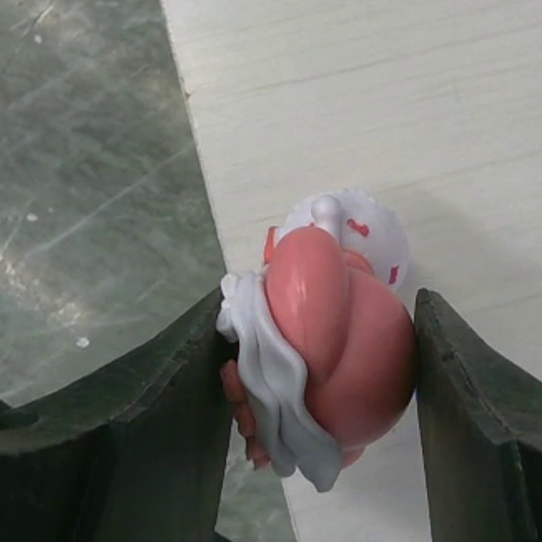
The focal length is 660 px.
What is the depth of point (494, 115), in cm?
19.8
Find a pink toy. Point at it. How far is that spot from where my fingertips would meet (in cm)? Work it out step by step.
Where the fingertips would meet: at (326, 303), depth ~ 14.9 cm
Pink toy: at (321, 379), depth ~ 12.0 cm
Forward = object depth - fingertip depth = 12.0 - 14.9 = -2.9 cm
Right of the fingertips ~ 0.0 cm
Down from the fingertips ~ 1.1 cm
Straight-line distance = sqrt(forward**2 + right**2 + down**2) = sqrt((-2.9)**2 + 0.0**2 + 1.1**2) = 3.1 cm
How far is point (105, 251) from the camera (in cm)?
52.2
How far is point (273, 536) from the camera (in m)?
0.530
